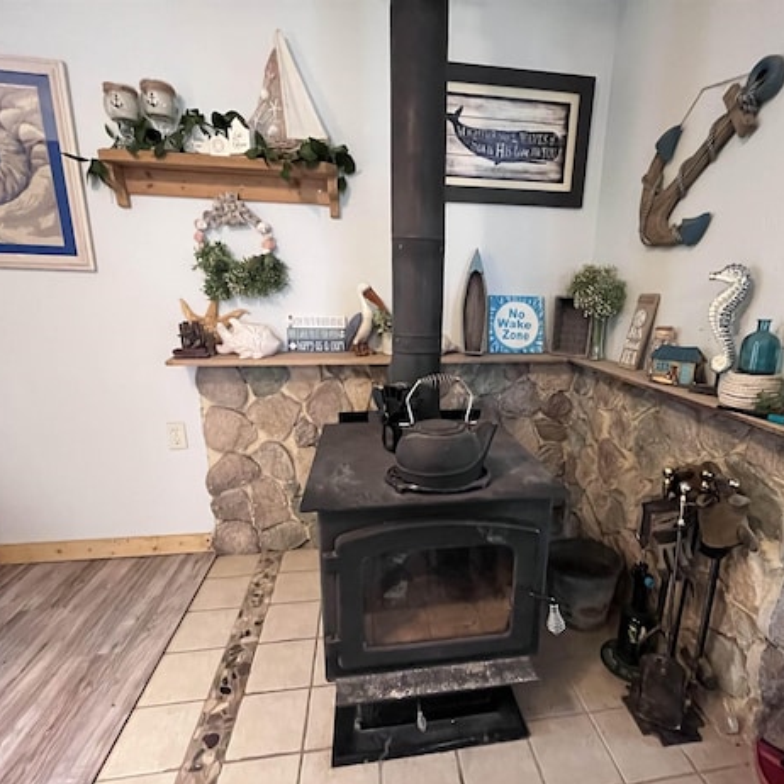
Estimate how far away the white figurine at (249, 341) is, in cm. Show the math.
Edge pixels: (217, 331), (282, 346)
Physical size ≈ 26.8 cm
Size in the image = √((282 - 217)² + (346 - 331)²) = 67 px
Focal length ≈ 450 px
Depth = focal length · physical size / size in the image = 450 · 26.8 / 67 = 180.0 cm
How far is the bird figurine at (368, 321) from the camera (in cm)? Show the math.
Edge pixels: (367, 284), (360, 355)
Physical size ≈ 30.2 cm
Size in the image = √((367 - 360)² + (355 - 284)²) = 71 px
Depth = focal length · physical size / size in the image = 450 · 30.2 / 71 = 191.4 cm
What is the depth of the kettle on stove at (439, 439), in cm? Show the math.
Edge pixels: (383, 426), (498, 427)
Physical size ≈ 28.9 cm
Size in the image = √((498 - 383)² + (427 - 426)²) = 115 px
Depth = focal length · physical size / size in the image = 450 · 28.9 / 115 = 113.1 cm
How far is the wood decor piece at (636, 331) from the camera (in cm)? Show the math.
Edge pixels: (649, 293), (629, 368)
Physical size ≈ 30.0 cm
Size in the image = √((649 - 629)² + (368 - 293)²) = 78 px
Depth = focal length · physical size / size in the image = 450 · 30.0 / 78 = 173.1 cm
